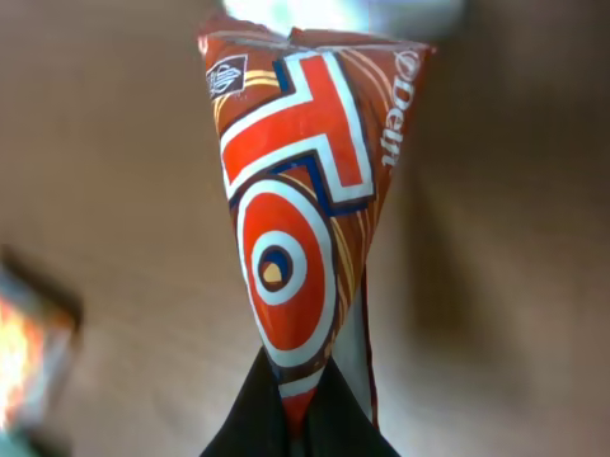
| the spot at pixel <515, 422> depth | 0.166 metres. |
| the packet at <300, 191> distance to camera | 0.074 metres. |
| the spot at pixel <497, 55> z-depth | 0.173 metres. |
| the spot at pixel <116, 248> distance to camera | 0.219 metres. |
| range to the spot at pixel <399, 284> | 0.180 metres. |
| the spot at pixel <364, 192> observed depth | 0.078 metres. |
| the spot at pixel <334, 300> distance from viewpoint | 0.073 metres. |
